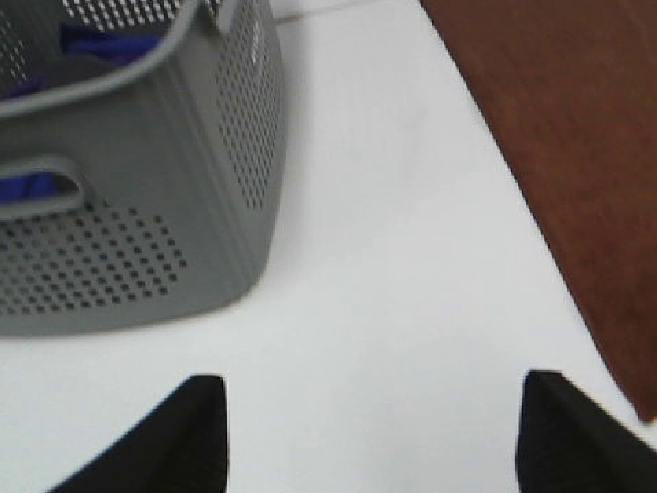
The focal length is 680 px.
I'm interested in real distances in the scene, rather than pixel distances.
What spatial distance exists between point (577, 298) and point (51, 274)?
0.331m

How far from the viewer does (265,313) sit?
473mm

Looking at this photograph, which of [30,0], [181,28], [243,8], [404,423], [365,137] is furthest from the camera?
[30,0]

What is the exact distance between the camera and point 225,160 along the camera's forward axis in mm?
417

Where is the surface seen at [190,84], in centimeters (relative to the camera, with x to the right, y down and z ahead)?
(-7.2, -8.5, 36.5)

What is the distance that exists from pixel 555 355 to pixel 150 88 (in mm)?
277

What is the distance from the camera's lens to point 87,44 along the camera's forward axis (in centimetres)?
68.5

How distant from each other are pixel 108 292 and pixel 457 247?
237 mm

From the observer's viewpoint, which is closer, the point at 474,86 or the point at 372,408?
the point at 372,408

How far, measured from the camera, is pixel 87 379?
1.531 feet

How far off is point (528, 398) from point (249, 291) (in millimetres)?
386

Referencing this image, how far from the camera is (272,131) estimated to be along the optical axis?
0.527 meters

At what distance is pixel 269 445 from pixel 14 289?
191 millimetres

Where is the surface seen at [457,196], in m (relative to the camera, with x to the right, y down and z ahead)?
(0.098, -0.038, 0.511)

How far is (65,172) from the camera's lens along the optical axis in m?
0.361

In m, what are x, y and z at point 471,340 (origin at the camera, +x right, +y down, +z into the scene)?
(0.091, 0.060, 0.428)

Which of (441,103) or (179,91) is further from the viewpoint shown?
(441,103)

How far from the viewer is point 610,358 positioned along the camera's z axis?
1.313 ft

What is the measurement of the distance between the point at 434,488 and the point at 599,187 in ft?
0.825

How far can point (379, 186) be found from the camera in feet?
1.748

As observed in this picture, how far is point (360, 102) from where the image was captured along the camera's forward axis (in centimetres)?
60.7

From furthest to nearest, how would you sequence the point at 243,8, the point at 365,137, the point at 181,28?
the point at 365,137 → the point at 243,8 → the point at 181,28

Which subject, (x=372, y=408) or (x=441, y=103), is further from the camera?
(x=441, y=103)
